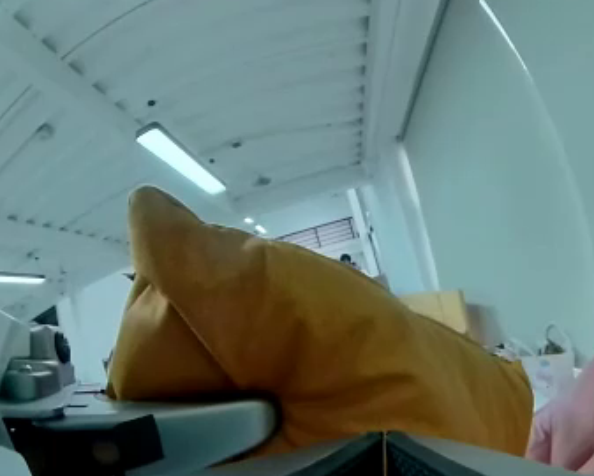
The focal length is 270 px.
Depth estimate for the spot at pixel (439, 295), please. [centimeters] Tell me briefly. The distance from the camera to the spot at pixel (439, 295) is 176.4 cm.
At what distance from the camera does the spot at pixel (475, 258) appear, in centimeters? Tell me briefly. In this image, the depth of the spot at pixel (475, 258) is roughly 146.2 cm.
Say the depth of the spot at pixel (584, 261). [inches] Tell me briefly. From where the picture was taken, the spot at pixel (584, 261) is about 23.6 in away.
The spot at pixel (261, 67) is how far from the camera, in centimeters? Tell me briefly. The spot at pixel (261, 67) is at a depth of 196.9 cm.
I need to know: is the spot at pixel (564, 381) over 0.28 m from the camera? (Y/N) Y.
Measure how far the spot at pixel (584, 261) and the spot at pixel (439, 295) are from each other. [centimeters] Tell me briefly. The distance from the spot at pixel (584, 261) to the spot at pixel (439, 295) is 122.6 cm.
